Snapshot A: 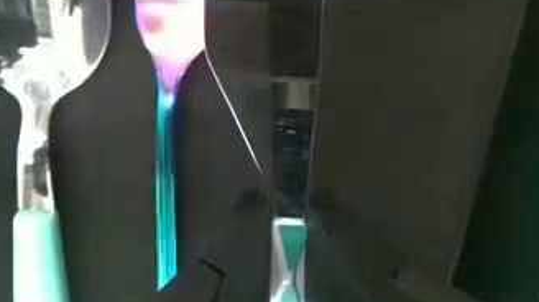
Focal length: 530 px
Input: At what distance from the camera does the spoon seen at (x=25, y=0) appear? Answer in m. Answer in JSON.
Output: {"estimate_m": 0.114}
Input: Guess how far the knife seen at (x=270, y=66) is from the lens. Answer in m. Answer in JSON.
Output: {"estimate_m": 0.114}
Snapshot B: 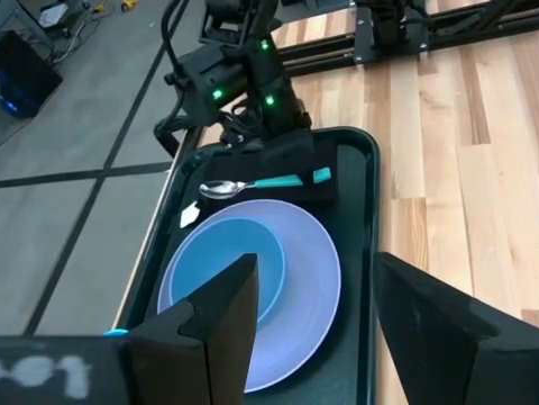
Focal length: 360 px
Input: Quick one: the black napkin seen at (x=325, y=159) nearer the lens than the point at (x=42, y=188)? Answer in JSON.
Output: {"estimate": true}
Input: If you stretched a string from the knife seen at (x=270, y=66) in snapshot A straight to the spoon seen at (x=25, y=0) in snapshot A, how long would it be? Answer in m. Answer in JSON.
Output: {"estimate_m": 0.057}
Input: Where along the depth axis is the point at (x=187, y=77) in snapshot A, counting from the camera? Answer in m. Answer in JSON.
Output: {"estimate_m": 0.119}
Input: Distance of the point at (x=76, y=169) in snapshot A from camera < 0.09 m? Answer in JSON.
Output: {"estimate": false}
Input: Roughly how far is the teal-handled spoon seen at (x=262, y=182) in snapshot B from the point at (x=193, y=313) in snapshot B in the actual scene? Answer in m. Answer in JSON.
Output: {"estimate_m": 0.496}
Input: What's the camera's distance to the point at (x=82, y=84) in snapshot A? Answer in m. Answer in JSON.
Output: {"estimate_m": 0.124}
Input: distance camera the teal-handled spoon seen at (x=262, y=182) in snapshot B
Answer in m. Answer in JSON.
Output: {"estimate_m": 0.562}
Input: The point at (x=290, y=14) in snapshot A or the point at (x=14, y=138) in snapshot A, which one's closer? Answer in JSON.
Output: {"estimate": "point at (x=290, y=14) in snapshot A"}
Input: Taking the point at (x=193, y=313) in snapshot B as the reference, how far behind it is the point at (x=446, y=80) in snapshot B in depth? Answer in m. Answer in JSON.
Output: {"estimate_m": 0.493}
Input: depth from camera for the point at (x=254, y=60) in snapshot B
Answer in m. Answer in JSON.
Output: {"estimate_m": 0.417}
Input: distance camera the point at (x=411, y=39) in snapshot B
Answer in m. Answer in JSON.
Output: {"estimate_m": 0.602}
